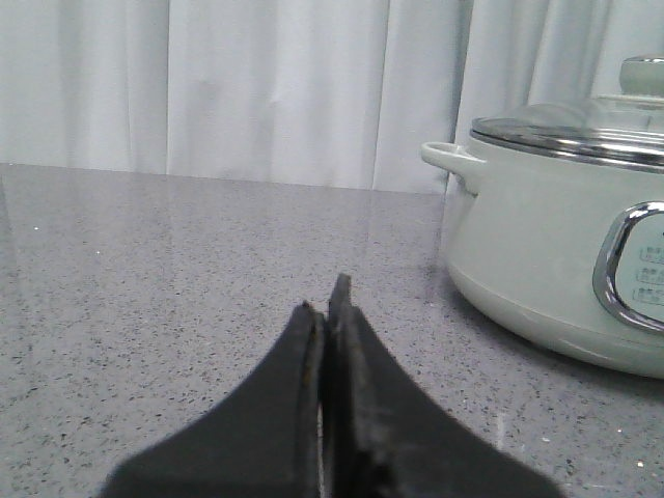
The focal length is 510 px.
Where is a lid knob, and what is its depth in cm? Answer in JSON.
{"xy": [641, 72], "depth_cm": 34.6}
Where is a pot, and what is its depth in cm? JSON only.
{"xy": [554, 215], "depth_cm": 30.0}
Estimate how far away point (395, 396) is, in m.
0.075
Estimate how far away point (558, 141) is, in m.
0.300
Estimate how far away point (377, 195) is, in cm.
75.2
